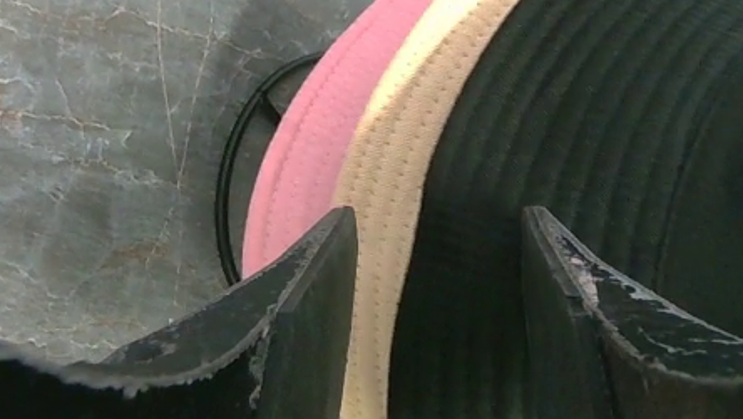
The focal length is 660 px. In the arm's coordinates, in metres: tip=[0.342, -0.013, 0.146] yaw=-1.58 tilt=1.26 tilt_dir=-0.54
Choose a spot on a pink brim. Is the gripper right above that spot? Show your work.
Pink brim: pixel (308, 146)
Going straight down, the gripper lands at: (429, 220)
Offset right in the picture ~ 0.002 m
Offset up in the picture ~ 0.019 m
Picture right, in the arm's axes = (cos(yaw), sin(yaw)) = (cos(-1.58), sin(-1.58)) = (-0.009, -1.000)
Picture up, in the arm's axes = (-sin(yaw), cos(yaw)) = (1.000, -0.009)
Move = offset right * picture right + offset up * picture up = 0.002 * (-0.009, -1.000) + 0.019 * (1.000, -0.009) = (0.019, -0.002) m
New position = tip + move = (0.342, -0.013) + (0.019, -0.002) = (0.361, -0.015) m
Length of the move = sqrt(0.019**2 + (-0.002)**2) = 0.019 m
Lined up (within 0.02 m)? 0.019 < 0.02, so yes
